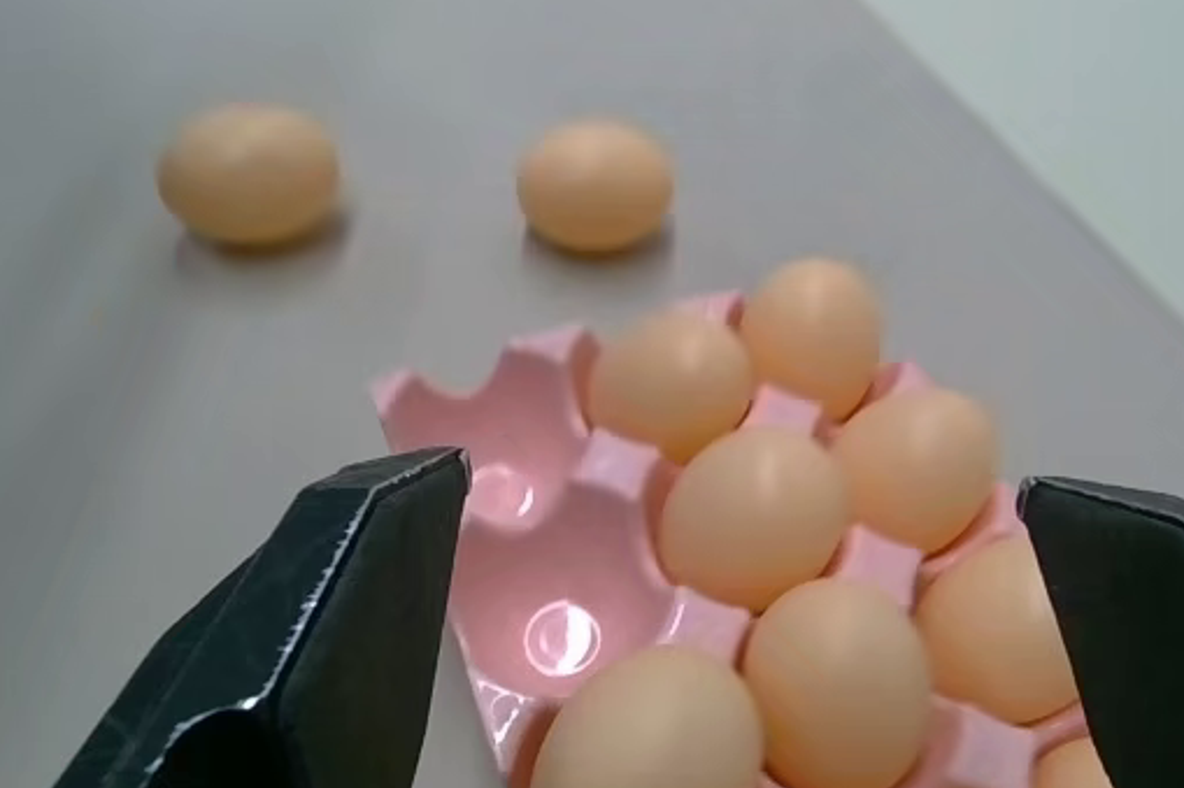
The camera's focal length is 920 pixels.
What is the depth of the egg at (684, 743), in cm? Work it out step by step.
Physical size ≈ 4.0 cm
Endpoints: (550, 728), (761, 752)
Size in the image = √((761 − 550)² + (752 − 728)²) = 212 px
Distance from the camera = focal length × physical size / size in the image = 920 × 4.0 / 212 = 17.4 cm
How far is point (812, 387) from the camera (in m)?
0.246
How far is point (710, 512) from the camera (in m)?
0.204
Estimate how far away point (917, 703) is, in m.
0.189
